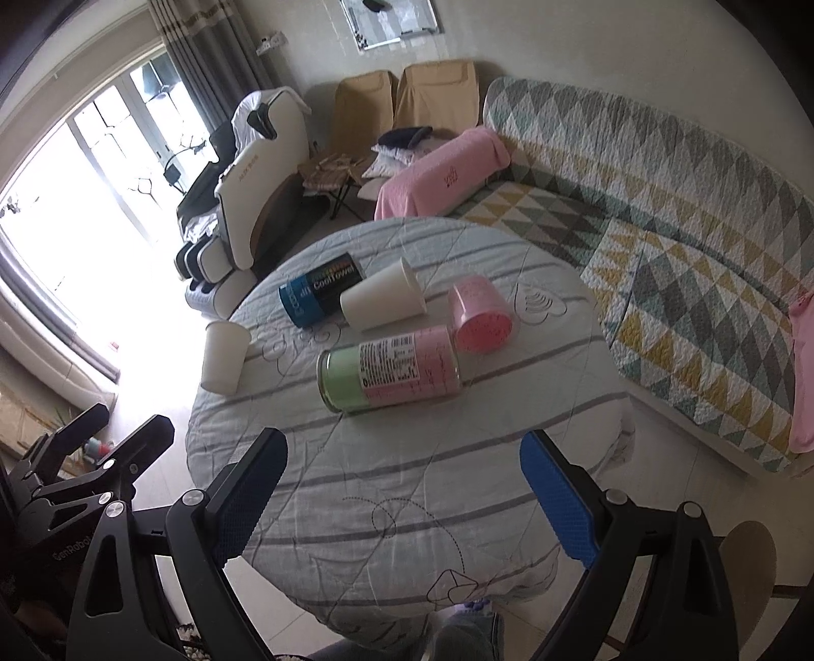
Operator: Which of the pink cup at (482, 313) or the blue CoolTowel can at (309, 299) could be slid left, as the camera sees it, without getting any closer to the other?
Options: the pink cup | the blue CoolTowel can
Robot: the blue CoolTowel can
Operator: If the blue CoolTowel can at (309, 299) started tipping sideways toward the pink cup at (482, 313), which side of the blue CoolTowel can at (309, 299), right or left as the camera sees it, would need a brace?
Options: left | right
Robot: right
